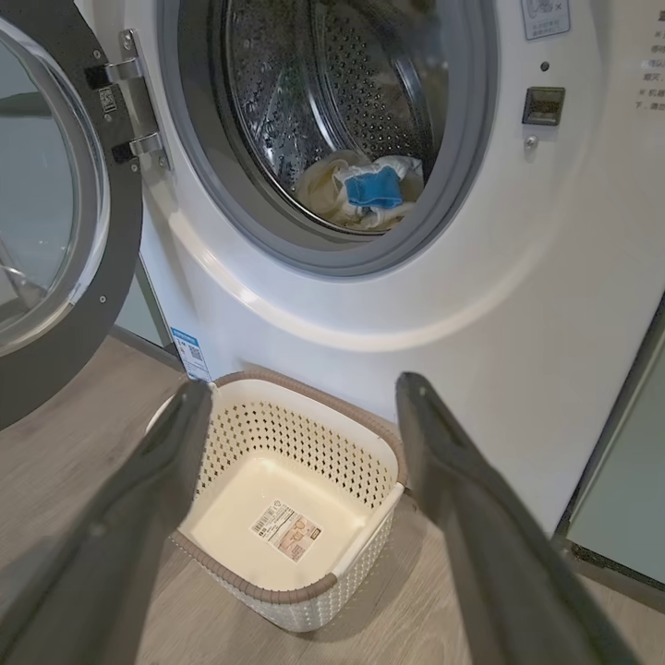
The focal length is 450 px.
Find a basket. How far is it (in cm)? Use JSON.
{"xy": [284, 529], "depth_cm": 56.9}
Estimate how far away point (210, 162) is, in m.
0.48
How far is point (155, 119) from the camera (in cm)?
47.8
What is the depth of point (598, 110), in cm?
24.2
